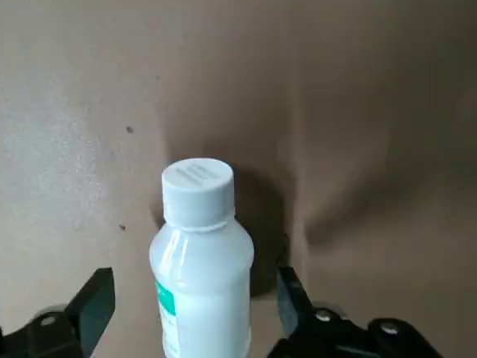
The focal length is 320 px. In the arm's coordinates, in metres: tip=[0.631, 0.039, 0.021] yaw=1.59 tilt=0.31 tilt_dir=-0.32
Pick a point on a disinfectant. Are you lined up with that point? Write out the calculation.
Disinfectant: pixel (199, 268)
Where the gripper would land: (197, 273)
Error right in the picture: about 0.005 m
Error up in the picture: about 0.026 m
Picture right, in the arm's axes = (cos(yaw), sin(yaw)) = (cos(1.59), sin(1.59)) = (-0.019, 1.000)
Picture up, in the arm's axes = (-sin(yaw), cos(yaw)) = (-1.000, -0.019)
Move = error right * picture right + error up * picture up = 0.005 * (-0.019, 1.000) + 0.026 * (-1.000, -0.019) = (-0.026, 0.005) m
Goal = tip + move = (0.631, 0.039) + (-0.026, 0.005) = (0.605, 0.044) m
Length of the move = sqrt((-0.026)^2 + 0.005^2) = 0.026 m
Lined up (within 0.02 m)? 0.026 >= 0.02, so no
